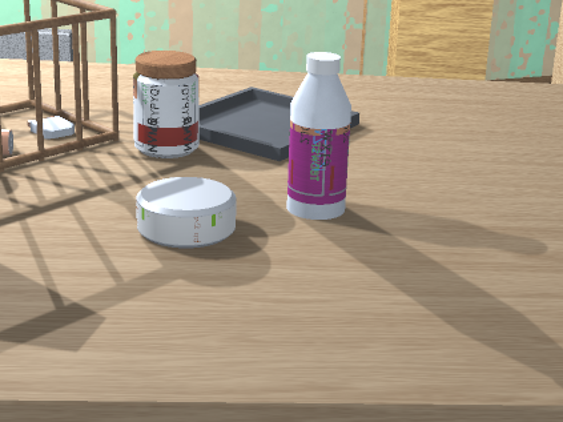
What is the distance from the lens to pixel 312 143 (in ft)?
3.15

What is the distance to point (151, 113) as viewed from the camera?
1.10 metres

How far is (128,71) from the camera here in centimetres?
141.6

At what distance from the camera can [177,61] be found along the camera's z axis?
1.09 m

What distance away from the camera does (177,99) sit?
1.09 m

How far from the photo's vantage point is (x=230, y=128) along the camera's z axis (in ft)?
3.97

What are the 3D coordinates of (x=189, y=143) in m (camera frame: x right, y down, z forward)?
(-0.094, -0.070, 1.122)

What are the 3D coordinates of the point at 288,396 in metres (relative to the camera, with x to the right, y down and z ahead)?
(0.005, 0.122, 0.714)

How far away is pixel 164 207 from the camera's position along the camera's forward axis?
0.91 m

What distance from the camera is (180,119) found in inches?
43.45

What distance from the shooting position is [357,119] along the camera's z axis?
124.4 cm

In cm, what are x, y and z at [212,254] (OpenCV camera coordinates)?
(-5.7, 3.7, 91.1)
